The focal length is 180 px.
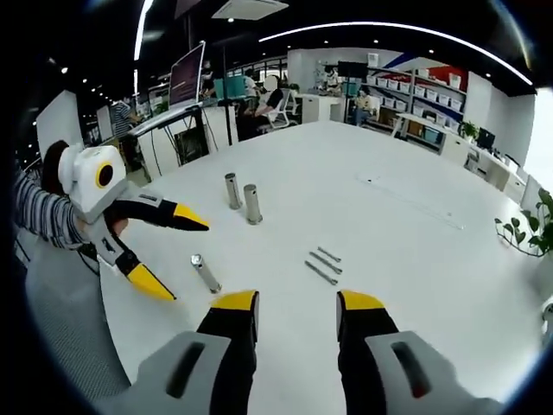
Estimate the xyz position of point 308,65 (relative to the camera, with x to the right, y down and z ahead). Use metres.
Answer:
(0.650, -4.541, 4.321)

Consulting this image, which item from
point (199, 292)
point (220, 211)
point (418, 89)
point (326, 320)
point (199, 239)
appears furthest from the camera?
point (418, 89)

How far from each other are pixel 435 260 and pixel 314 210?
9.17 inches

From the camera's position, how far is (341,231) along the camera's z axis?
282 mm

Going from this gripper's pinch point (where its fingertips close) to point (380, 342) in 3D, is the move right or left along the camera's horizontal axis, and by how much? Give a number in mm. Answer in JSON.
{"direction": "right", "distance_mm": 33}

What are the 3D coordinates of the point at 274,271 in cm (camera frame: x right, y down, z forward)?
(-1.7, 7.7, 22.6)

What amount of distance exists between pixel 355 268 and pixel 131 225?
0.437 m

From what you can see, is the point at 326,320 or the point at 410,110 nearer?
the point at 326,320

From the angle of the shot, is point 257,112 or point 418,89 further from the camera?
point 418,89

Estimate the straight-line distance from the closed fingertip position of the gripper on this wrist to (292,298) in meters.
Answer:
0.081

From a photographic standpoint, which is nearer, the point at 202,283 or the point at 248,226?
the point at 202,283

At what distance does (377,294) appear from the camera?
0.634 ft

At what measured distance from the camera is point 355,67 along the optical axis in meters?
2.641

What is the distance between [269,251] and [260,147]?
433 millimetres

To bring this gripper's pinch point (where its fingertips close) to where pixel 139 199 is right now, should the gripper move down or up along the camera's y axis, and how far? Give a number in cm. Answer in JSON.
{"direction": "up", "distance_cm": 7.7}

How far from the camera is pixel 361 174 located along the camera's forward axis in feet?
1.424

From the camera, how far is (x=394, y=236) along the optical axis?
0.267 m

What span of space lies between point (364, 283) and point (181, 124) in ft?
6.848

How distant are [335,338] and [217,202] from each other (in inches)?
12.15

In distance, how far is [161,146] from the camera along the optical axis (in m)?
1.502

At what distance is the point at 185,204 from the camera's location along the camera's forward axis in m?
0.342

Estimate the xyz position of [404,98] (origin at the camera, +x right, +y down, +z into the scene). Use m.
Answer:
(3.032, -2.924, 3.356)

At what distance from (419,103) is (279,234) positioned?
517.3cm

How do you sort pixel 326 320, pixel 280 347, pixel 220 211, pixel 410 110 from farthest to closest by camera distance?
1. pixel 410 110
2. pixel 220 211
3. pixel 326 320
4. pixel 280 347

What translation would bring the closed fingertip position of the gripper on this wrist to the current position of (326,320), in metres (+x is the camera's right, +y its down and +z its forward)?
(0.038, 0.058, 0.049)

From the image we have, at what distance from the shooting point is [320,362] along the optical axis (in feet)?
0.445

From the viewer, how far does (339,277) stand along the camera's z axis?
218mm
